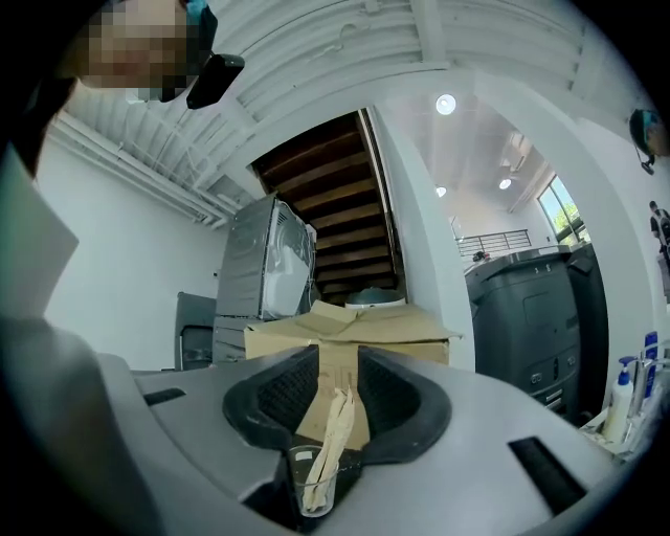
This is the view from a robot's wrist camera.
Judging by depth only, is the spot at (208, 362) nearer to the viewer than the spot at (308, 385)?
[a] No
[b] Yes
a
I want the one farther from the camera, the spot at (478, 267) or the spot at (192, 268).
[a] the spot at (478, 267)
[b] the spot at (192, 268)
b
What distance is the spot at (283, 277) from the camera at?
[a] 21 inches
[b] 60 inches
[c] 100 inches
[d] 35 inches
d
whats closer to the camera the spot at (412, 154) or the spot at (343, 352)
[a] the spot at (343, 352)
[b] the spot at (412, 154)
a
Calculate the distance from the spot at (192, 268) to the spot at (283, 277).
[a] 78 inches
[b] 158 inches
a
